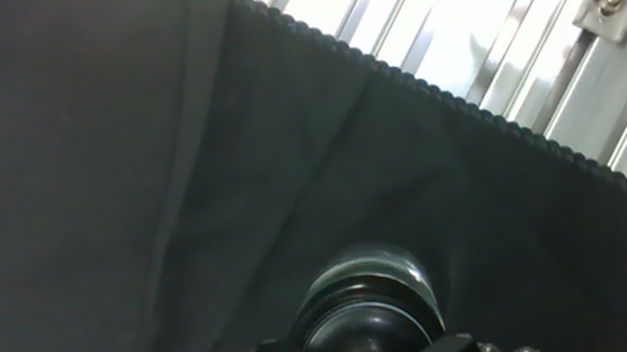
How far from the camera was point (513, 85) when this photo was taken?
0.358 meters

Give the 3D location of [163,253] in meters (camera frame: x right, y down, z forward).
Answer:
(-0.081, 0.042, 0.374)

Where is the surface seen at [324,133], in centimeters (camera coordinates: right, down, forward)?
(0.6, -2.3, 36.4)

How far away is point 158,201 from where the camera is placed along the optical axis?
373mm

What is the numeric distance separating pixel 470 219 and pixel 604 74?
0.108 metres

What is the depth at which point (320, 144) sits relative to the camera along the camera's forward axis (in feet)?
1.196

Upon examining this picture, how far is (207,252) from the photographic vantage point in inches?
14.65

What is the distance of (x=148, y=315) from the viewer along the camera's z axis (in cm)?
37.6

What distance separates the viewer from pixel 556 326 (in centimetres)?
35.9

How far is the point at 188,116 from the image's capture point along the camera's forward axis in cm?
36.9

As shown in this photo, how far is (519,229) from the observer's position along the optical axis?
0.358 meters

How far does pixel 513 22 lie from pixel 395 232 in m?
0.132

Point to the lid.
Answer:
(371, 303)

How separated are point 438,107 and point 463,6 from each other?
0.057 m

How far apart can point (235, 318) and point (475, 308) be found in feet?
0.430
